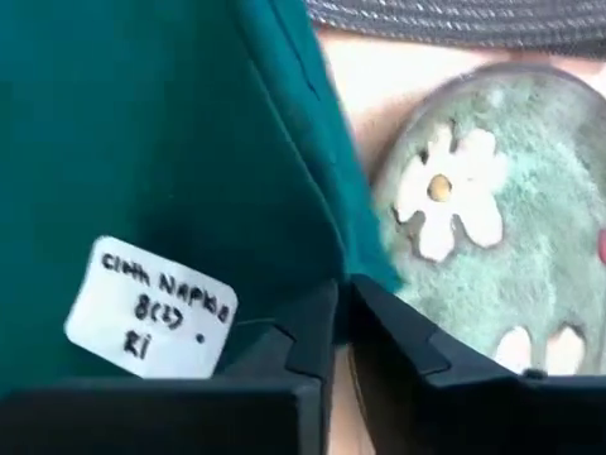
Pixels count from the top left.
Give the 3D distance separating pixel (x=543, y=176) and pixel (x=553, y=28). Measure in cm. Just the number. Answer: 7.8
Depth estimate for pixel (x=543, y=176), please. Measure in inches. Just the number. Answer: 7.9
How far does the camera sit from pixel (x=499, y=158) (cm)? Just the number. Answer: 19.0
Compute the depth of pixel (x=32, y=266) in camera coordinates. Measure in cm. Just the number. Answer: 12.4
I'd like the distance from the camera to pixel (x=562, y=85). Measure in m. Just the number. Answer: 0.194
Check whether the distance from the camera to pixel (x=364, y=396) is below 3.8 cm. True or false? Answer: False.
